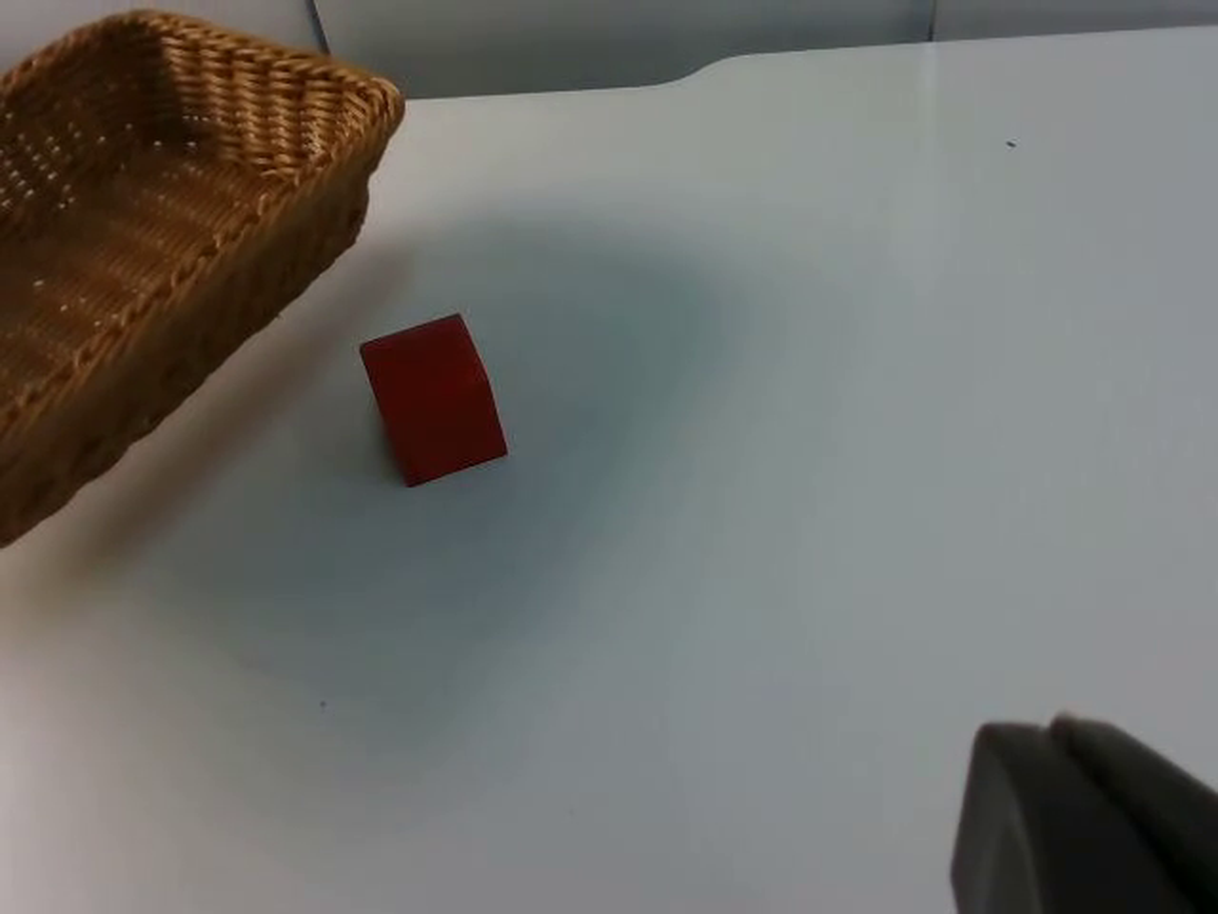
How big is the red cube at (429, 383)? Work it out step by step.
Real span ≈ 6.6 cm
Opposite edges: (411, 327), (457, 468)
Span in the image = √((457 − 411)² + (468 − 327)²) = 148 px
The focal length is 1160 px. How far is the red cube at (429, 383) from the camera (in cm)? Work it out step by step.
Distance from the camera = focal length × real span ÷ span in the image = 1160 × 6.6 ÷ 148 = 51.7 cm
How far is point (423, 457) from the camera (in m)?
0.513
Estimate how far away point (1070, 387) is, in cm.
52.1
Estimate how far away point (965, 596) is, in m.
0.453
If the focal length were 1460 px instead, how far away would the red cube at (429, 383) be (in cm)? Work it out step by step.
Distance from the camera = focal length × real span ÷ span in the image = 1460 × 6.6 ÷ 148 = 65.1 cm
